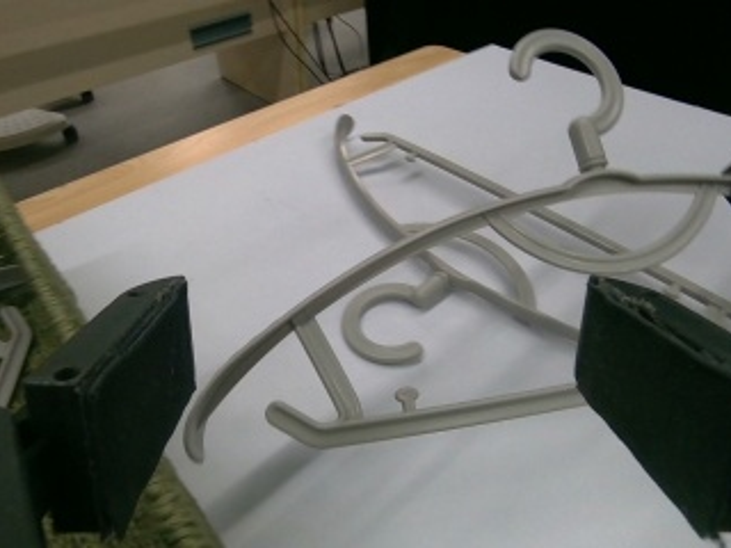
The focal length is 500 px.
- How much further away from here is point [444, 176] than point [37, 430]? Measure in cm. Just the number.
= 39.2
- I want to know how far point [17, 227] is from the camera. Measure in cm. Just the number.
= 21.1
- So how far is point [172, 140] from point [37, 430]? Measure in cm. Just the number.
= 184.5
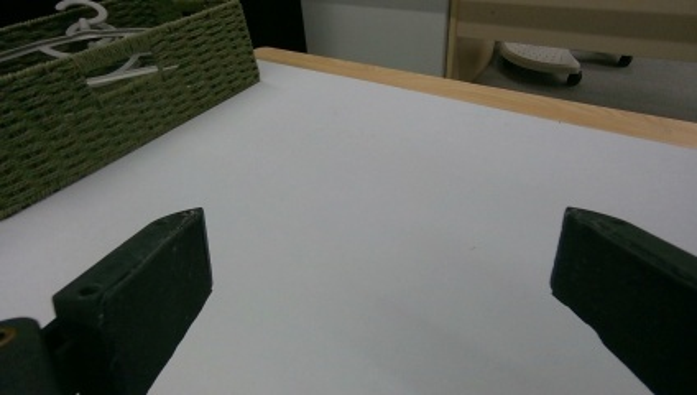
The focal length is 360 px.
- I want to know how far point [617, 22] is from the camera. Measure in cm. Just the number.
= 113.6
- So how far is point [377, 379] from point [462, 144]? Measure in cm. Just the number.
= 26.2
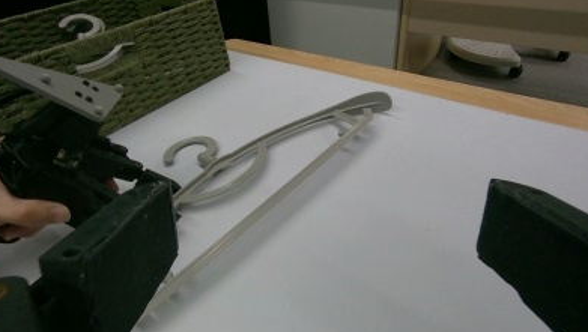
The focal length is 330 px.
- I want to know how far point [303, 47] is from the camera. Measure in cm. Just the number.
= 175.9
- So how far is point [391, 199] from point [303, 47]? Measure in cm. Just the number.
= 159.9
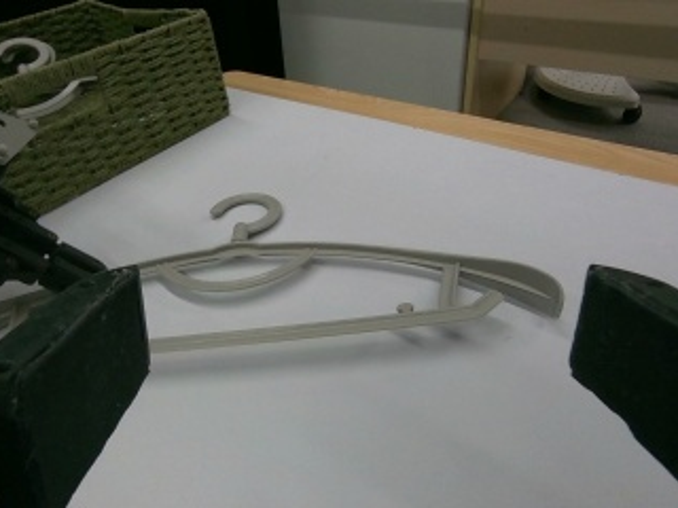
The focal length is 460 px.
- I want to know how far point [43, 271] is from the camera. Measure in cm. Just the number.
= 30.3
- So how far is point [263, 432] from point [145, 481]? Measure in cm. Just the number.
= 6.4
